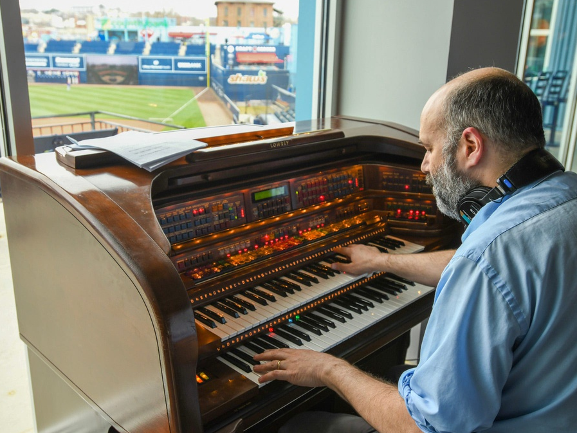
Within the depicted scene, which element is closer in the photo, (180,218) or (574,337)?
(574,337)

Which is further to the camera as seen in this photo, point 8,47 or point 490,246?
point 8,47

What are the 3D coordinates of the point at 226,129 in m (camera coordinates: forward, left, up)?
(2.06, 0.23, 0.33)

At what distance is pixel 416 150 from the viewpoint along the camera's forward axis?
7.56ft

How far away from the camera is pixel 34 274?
157 centimetres

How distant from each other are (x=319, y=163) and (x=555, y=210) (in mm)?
1245

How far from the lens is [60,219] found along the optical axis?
137 centimetres

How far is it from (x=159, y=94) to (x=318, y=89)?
1.06 m

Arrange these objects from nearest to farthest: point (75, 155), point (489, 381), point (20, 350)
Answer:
point (489, 381) → point (75, 155) → point (20, 350)

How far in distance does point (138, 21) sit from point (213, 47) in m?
0.40

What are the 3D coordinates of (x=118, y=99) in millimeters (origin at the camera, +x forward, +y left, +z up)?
(2280, 702, 485)

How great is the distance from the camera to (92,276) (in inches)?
50.8

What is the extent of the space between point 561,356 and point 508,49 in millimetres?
2504

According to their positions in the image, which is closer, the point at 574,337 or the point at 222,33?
the point at 574,337

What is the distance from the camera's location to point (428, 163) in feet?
4.56

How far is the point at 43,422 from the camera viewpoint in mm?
1888

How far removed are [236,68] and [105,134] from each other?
2.47 feet

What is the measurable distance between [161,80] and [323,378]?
60.9 inches

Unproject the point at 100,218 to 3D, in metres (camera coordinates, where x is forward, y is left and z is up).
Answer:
(1.23, 0.42, 0.00)

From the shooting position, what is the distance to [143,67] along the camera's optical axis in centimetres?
231

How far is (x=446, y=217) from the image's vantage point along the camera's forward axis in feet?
7.75

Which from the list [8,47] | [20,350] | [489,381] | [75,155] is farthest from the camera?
[20,350]

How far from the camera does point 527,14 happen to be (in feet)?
12.3
